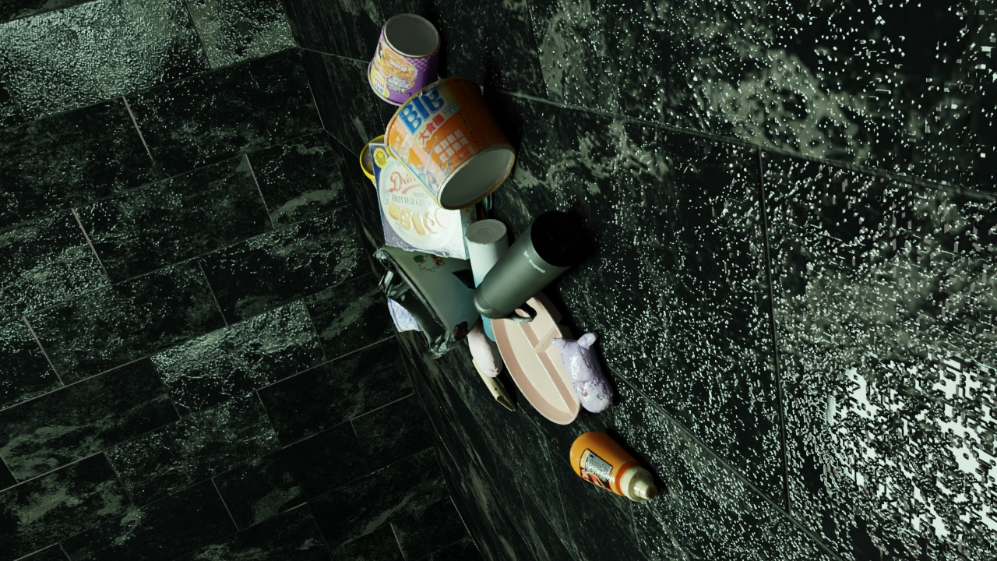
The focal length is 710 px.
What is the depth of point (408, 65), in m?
1.011
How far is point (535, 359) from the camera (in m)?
1.039
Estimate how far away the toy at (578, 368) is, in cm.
91.4
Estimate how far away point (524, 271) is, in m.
0.869
